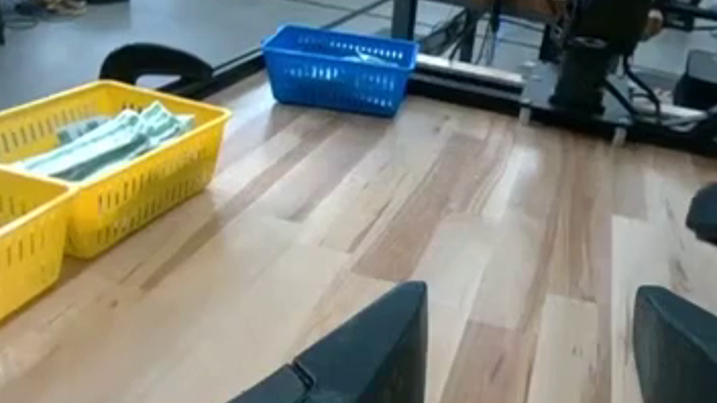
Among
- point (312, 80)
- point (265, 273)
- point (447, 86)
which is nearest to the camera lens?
point (265, 273)

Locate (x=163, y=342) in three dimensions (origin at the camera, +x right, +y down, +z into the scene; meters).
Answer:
(-0.098, 0.073, 0.362)

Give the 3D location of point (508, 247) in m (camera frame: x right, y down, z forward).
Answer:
(0.110, 0.034, 0.475)

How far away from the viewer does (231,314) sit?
386 millimetres

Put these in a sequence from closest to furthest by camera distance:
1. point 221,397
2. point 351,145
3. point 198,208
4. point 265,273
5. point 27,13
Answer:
1. point 221,397
2. point 265,273
3. point 198,208
4. point 351,145
5. point 27,13

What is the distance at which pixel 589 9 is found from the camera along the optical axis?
25.21 inches

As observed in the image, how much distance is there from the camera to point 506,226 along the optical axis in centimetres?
50.1

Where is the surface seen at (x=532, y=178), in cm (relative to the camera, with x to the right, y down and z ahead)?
(16.0, -2.1, 58.9)

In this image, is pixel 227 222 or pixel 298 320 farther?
pixel 227 222

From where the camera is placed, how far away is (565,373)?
1.152ft

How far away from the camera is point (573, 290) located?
426 millimetres

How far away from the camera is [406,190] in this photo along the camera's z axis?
547 mm

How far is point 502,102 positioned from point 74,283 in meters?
0.489

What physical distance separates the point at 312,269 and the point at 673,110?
0.515m

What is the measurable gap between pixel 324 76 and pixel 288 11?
3.815 m

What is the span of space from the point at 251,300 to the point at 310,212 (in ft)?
0.377

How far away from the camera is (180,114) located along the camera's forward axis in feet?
1.664

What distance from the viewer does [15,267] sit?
36.1 centimetres

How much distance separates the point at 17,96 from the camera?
2.744 metres

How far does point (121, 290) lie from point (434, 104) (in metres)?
0.439

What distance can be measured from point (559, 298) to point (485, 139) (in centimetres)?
27.6

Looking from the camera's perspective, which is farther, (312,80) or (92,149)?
(312,80)

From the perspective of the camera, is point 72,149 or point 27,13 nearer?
point 72,149
